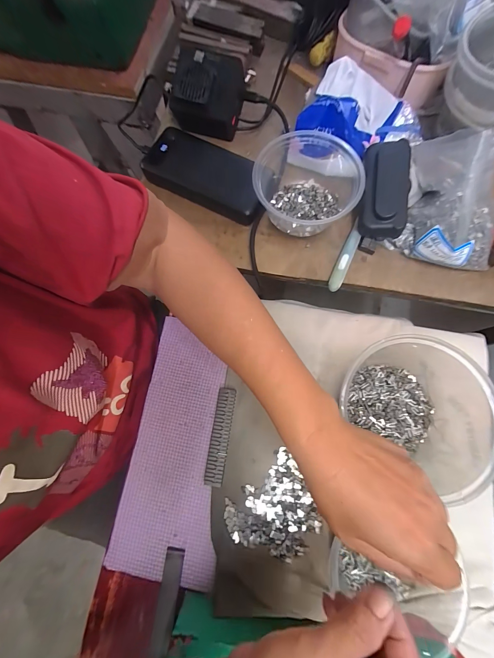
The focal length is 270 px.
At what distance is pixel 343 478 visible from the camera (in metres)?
0.17

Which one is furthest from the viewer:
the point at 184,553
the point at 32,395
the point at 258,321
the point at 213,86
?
the point at 213,86

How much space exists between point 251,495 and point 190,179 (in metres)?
0.36

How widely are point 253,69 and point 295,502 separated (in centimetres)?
56.3

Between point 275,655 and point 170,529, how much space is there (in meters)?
0.17

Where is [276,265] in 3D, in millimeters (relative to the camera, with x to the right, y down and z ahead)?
(37, -75, 316)

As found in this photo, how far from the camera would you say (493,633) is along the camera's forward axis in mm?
244

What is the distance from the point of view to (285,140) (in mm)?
295

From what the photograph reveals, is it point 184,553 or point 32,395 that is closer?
point 32,395

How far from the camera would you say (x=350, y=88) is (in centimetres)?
29.0

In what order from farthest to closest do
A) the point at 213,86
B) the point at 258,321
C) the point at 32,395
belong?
1. the point at 213,86
2. the point at 32,395
3. the point at 258,321

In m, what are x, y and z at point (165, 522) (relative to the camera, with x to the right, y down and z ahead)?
(-0.083, 0.202, 0.281)

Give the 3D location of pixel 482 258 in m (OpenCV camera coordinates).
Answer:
(0.261, -0.077, 0.282)

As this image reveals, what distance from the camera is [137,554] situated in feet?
0.90

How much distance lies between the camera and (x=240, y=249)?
32.2cm

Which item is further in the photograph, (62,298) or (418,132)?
(418,132)

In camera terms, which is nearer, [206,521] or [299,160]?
[206,521]

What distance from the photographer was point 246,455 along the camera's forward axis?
11.36 inches

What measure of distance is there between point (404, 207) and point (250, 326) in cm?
22.2

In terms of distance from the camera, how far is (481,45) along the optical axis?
0.906 ft

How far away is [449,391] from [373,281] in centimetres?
15.7

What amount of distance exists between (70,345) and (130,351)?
0.10 metres

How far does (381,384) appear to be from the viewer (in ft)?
0.95
